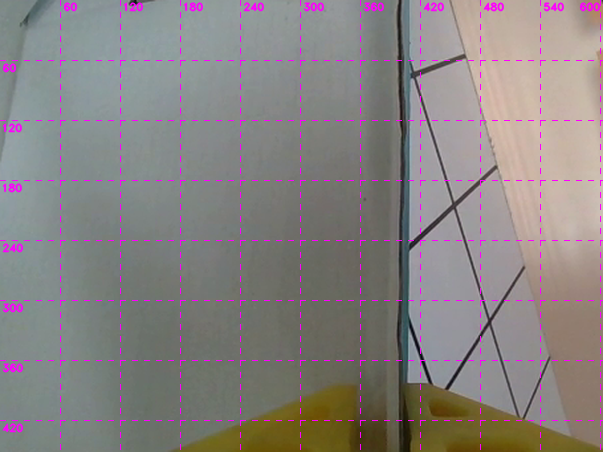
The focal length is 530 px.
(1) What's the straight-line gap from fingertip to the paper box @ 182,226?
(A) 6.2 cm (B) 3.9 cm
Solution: (A) 6.2 cm
